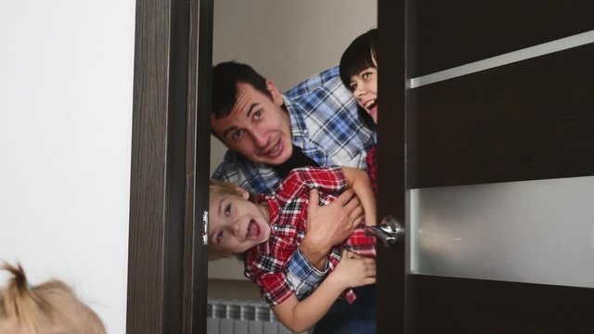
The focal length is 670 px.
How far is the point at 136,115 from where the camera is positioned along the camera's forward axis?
1572 millimetres

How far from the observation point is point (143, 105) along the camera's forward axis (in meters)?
1.57

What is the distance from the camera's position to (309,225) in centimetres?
248

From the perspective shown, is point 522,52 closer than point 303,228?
Yes

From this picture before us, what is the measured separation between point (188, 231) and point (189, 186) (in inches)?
4.3

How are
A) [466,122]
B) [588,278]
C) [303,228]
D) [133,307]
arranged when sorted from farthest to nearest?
1. [303,228]
2. [133,307]
3. [466,122]
4. [588,278]

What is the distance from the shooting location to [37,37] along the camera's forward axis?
1753 mm

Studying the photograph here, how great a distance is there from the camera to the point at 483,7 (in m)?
1.27

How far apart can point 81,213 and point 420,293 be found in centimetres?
84

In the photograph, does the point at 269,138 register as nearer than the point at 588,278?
No

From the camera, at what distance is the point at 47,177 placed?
1699 mm

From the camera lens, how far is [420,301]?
1351mm

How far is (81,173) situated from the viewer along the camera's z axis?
1.65 metres

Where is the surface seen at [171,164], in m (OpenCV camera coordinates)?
(-0.29, -0.01, 1.55)

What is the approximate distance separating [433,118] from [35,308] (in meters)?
1.05

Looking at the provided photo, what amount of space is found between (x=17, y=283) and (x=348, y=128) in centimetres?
134

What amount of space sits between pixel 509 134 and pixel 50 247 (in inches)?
44.4

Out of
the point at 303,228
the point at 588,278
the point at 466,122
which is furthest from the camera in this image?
the point at 303,228

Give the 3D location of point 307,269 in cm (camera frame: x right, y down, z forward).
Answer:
(4, 38, 246)

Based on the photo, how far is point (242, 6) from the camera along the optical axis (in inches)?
136

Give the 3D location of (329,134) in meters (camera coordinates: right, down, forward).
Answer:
(0.13, -0.13, 2.59)

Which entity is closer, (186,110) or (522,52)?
(522,52)

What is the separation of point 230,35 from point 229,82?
762 millimetres
